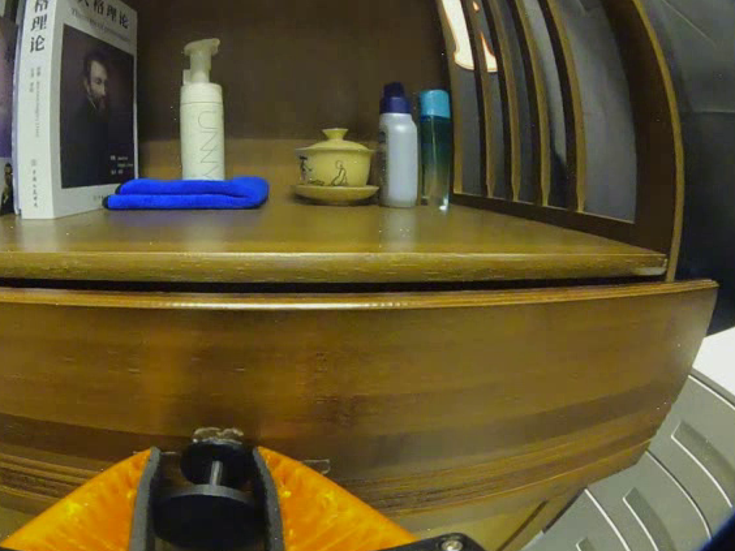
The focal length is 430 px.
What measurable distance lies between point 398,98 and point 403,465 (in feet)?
1.199

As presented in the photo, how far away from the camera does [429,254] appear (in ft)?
0.616

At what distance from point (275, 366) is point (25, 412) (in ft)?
0.365

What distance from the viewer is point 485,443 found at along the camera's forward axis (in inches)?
7.28

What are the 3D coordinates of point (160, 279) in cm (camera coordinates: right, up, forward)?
(-8.2, -0.2, 15.6)

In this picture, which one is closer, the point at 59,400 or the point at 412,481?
the point at 59,400

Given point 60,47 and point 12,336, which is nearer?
point 12,336

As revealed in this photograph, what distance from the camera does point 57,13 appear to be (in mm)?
212

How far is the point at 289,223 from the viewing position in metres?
0.265

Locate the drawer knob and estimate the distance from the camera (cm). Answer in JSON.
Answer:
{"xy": [206, 498], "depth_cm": 10.5}

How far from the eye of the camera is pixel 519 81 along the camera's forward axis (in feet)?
1.218

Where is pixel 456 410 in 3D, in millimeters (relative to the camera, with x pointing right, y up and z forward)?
(43, -65, 176)

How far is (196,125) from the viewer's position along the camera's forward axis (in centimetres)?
36.0

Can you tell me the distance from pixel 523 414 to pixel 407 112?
0.331 metres

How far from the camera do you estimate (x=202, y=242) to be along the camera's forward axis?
0.604 ft

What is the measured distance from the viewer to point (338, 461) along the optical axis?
16.7 centimetres

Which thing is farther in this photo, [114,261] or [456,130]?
[456,130]

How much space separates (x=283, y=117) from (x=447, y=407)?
1.427 feet
